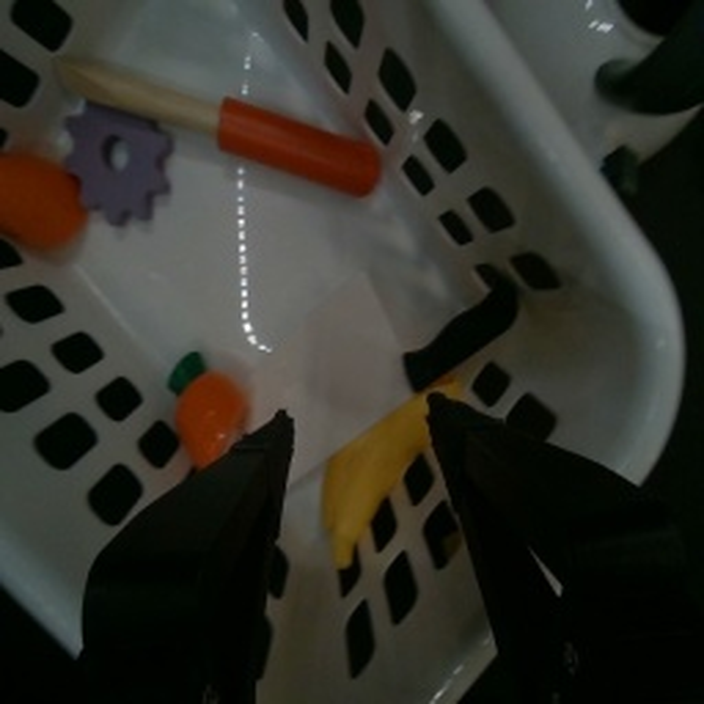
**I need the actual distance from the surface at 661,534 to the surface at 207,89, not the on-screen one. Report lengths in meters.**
roughly 0.241 m

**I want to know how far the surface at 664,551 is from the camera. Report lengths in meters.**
0.071 m from the camera.

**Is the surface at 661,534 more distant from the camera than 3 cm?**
yes

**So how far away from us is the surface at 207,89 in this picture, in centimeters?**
22.8 cm, roughly.

